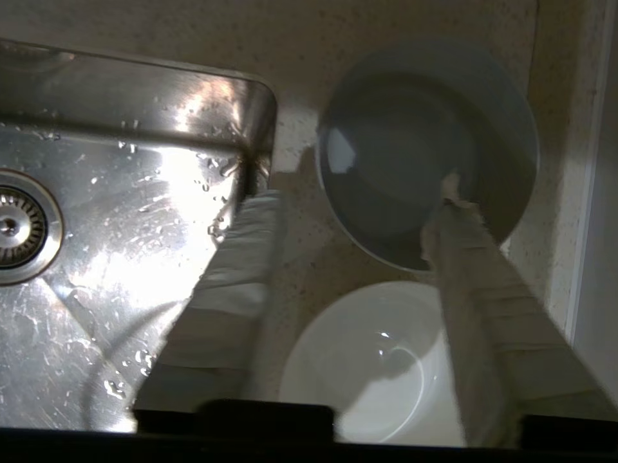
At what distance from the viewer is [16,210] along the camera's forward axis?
1.395 feet

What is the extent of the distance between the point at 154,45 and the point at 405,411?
0.28 metres

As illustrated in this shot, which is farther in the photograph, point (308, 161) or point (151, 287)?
point (151, 287)

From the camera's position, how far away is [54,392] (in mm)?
434

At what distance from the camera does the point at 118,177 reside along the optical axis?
0.43 m

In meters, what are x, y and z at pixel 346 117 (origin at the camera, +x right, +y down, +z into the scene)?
(0.025, -0.075, 0.271)

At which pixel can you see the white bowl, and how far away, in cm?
[374,366], 26.9 cm

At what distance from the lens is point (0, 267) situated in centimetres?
42.3

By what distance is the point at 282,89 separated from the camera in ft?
0.83

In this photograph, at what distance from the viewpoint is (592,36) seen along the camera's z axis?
0.800 feet

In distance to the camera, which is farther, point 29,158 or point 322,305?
point 29,158

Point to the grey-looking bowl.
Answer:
(420, 141)

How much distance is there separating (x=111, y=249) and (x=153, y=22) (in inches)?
10.44

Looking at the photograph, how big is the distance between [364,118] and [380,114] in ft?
0.04

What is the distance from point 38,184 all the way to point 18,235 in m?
0.06

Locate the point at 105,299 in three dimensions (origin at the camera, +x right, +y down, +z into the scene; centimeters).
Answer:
(-21.3, 7.2, 43.8)

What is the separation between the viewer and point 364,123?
0.27 m

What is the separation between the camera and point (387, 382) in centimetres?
27.1

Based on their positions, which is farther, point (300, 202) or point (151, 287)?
point (151, 287)
